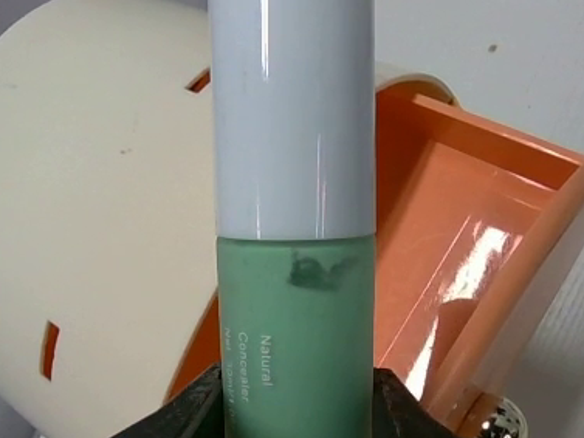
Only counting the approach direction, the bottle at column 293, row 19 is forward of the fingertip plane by 2.6 centimetres.
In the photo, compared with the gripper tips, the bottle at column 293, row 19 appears higher.
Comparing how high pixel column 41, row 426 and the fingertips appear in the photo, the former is lower.
